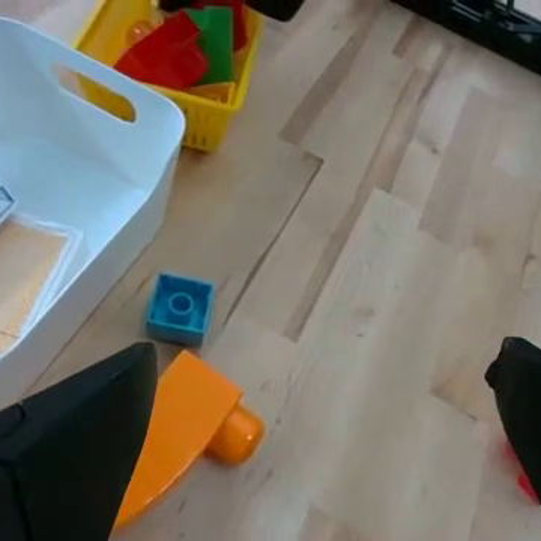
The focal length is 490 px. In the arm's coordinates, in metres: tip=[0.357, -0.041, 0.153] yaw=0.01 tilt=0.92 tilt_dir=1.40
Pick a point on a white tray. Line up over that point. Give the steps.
White tray: pixel (119, 166)
Going straight down, the gripper lands at: (223, 479)
Error right in the image ≈ -0.081 m
Error up in the image ≈ 0.182 m
Image right, in the arm's axes = (cos(yaw), sin(yaw)) = (cos(0.01), sin(0.01)) = (1.000, 0.010)
Image up, in the arm's axes = (-sin(yaw), cos(yaw)) = (-0.010, 1.000)
Move = error right * image right + error up * image up = -0.081 * (1.000, 0.010) + 0.182 * (-0.010, 1.000) = (-0.083, 0.181) m
New position = tip + move = (0.357, -0.041) + (-0.083, 0.181) = (0.274, 0.140) m
Length of the move = sqrt((-0.083)^2 + 0.181^2) = 0.199 m
Lined up before the move (within 0.02 m)? 0.199 >= 0.02, so no
